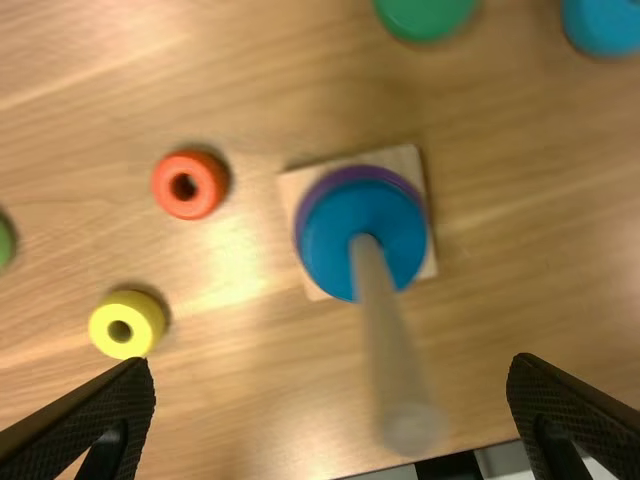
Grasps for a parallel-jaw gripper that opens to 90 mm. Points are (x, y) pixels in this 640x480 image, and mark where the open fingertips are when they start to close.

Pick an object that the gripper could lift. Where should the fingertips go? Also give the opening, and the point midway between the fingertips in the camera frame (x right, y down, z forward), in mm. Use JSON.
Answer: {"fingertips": [[322, 350], [447, 318]], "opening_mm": 36, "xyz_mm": [17, 27, 109]}

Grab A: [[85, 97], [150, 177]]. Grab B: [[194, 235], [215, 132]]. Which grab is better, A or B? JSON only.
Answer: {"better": "B", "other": "finger_hits_object"}

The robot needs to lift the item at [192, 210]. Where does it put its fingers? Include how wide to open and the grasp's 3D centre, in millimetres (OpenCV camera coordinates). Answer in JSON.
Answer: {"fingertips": [[168, 135], [217, 228]], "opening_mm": 65, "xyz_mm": [-82, -35, 247]}

